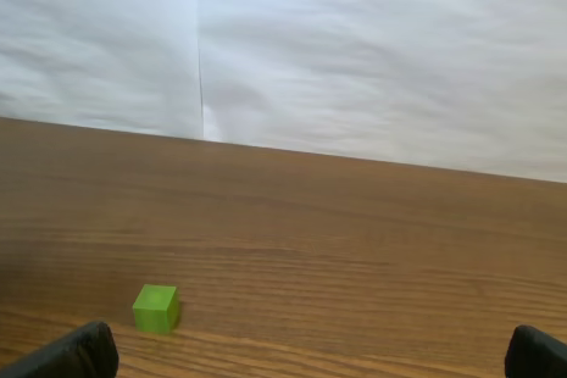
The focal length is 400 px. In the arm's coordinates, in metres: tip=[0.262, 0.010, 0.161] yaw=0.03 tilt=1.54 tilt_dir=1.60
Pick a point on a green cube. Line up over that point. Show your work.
Green cube: pixel (156, 307)
Going straight down, the gripper lands: below the picture
Offset right in the picture ≈ -0.109 m
Offset up in the picture ≈ 0.160 m
Picture right, in the arm's axes = (cos(yaw), sin(yaw)) = (cos(0.03), sin(0.03)) = (1.000, 0.030)
Picture up, in the arm's axes = (-sin(yaw), cos(yaw)) = (-0.030, 1.000)
Move = offset right × picture right + offset up × picture up = -0.109 × (1.000, 0.030) + 0.160 × (-0.030, 1.000) = (-0.114, 0.157) m
New position = tip + move = (0.262, 0.010) + (-0.114, 0.157) = (0.148, 0.167) m
Length of the move = √((-0.114)² + 0.157²) = 0.194 m
Lined up already (within 0.02 m)? 0.194 ≥ 0.02, so no
